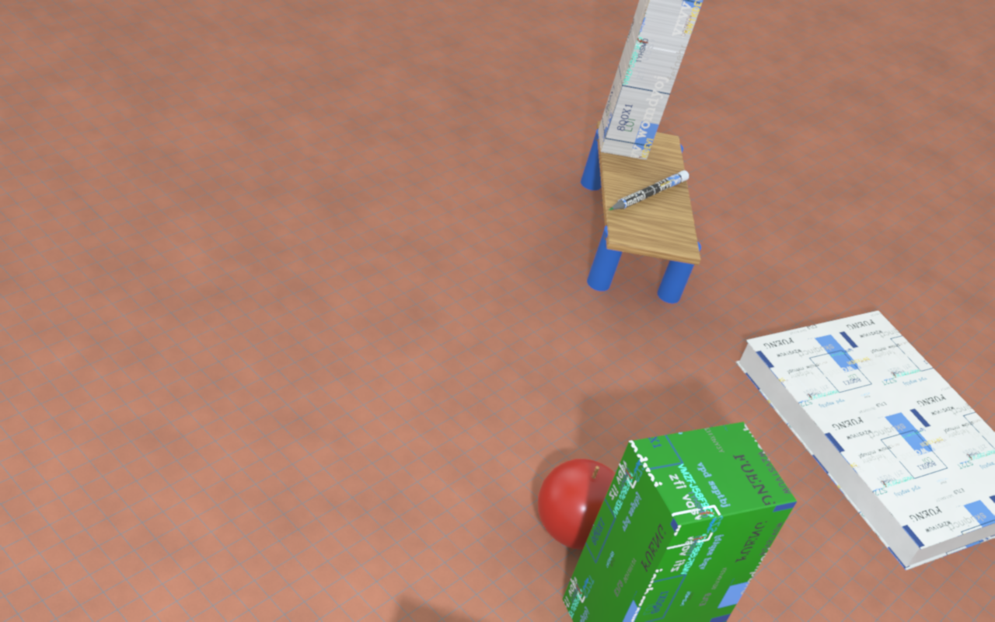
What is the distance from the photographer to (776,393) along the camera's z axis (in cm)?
100.6

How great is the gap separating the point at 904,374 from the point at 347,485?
49.7 cm

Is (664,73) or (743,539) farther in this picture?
(664,73)

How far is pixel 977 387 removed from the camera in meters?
1.09

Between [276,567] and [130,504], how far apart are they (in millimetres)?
108

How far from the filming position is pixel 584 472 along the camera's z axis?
832mm

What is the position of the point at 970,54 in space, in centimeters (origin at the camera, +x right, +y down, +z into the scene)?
(63.7, -34.6, 162.0)

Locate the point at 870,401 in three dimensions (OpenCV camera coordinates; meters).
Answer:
(0.310, 0.075, 1.001)

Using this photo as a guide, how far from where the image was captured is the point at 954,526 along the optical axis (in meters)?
0.91

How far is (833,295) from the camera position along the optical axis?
1.15m

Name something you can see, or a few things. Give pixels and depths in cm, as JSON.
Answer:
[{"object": "box", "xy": [680, 529], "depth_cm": 67.7}]

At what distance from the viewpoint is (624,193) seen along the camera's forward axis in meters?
1.09

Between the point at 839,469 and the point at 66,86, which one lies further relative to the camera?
the point at 66,86

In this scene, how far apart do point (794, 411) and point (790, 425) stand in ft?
0.05

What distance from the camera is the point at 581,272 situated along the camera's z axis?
3.580 ft

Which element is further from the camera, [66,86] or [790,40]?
[790,40]

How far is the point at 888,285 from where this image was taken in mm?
1178

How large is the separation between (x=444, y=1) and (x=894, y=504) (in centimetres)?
80.4
